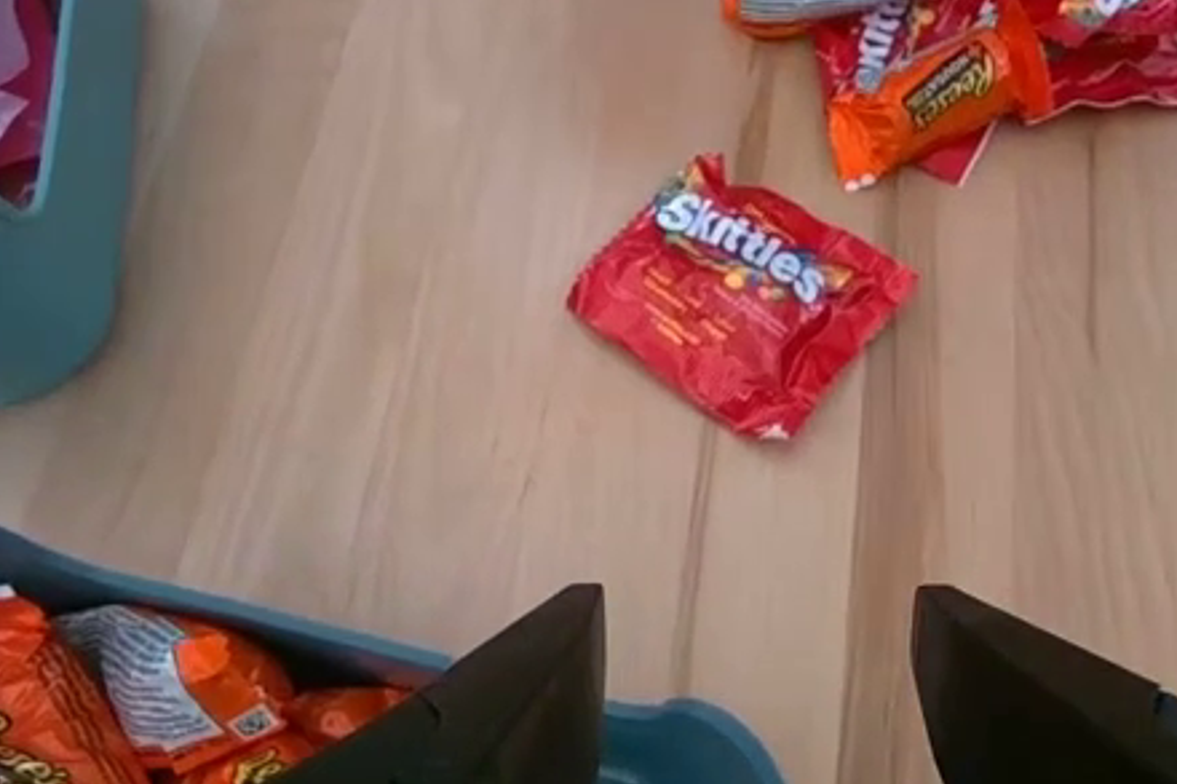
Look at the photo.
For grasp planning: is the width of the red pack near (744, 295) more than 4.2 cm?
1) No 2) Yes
2) Yes
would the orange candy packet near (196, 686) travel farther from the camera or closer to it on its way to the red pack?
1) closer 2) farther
2) farther
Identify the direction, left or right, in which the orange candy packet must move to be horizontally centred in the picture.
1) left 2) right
2) right
